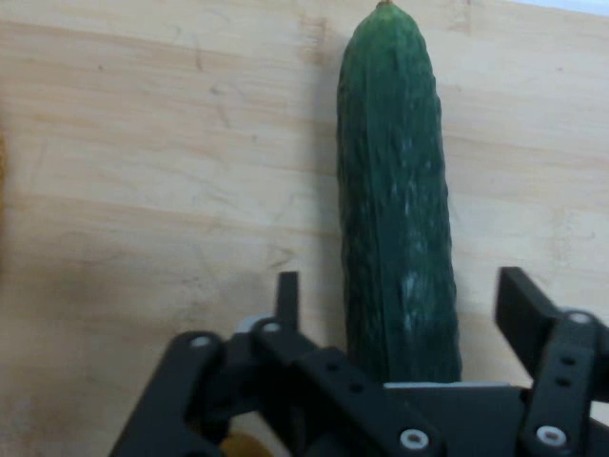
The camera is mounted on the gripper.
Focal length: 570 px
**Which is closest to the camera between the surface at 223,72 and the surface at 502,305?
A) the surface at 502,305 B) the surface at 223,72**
A

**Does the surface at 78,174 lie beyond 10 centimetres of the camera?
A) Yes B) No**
A

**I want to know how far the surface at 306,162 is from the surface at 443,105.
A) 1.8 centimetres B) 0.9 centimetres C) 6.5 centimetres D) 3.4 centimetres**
C

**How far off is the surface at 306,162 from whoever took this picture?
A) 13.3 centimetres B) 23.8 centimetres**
B

